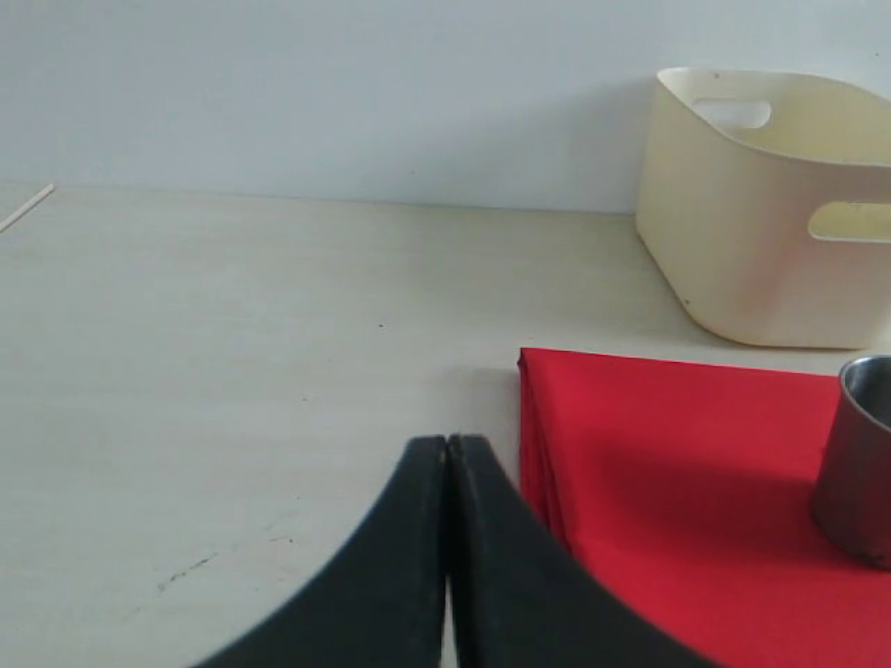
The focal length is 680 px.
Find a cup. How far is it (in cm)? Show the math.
Position in the image: (852, 493)
Endpoints: (851, 362), (851, 554)
Apparent size = 554 − 362 = 192 px
Physical size ≈ 8.7 cm
Depth = focal length × physical size / apparent size = 680 × 8.7 / 192 = 30.8 cm
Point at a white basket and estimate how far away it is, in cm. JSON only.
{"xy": [766, 201], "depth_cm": 43.4}
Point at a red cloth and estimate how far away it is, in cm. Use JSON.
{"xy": [670, 472], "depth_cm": 35.0}
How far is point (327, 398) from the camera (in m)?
0.42
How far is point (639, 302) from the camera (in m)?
0.55
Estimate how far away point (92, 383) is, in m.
0.42
